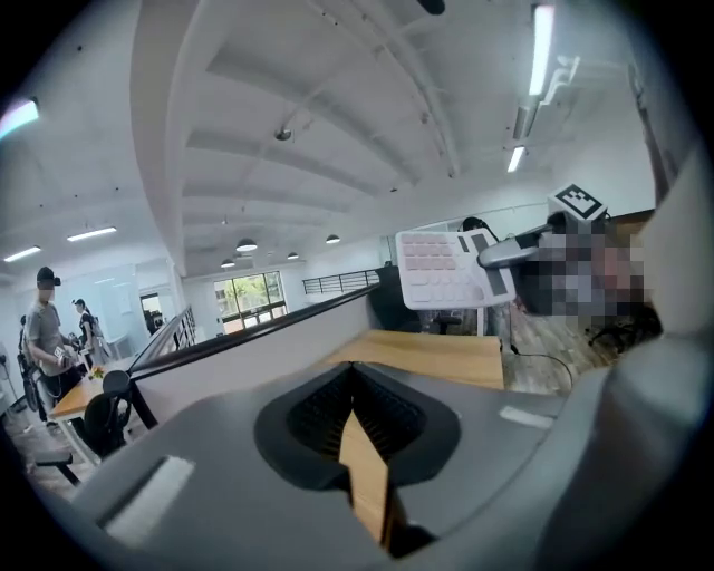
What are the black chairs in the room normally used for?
Sitting on
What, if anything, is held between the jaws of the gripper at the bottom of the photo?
Nothing; the jaws appear empty
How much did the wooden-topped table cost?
The photo does not show what the table cost, so I cannot tell.
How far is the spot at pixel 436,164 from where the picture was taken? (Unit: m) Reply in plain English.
3.77m.
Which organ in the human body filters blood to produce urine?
The kidney
